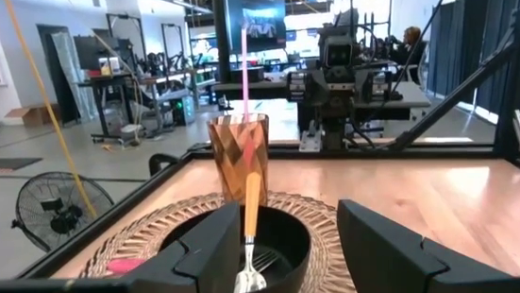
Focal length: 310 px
How far left or right should I steer the arm to line up with the orange-handled fork seen at column 251, row 232?
Answer: Left: 0.7in.
What distance along the pointing axis separates the jaws from the orange-handled fork seen at column 251, row 232?
Answer: 8.2in.
Which way in the onboard image, up or down, gets the tool pointing at the orange-handled fork seen at column 251, row 232?
Answer: Down.
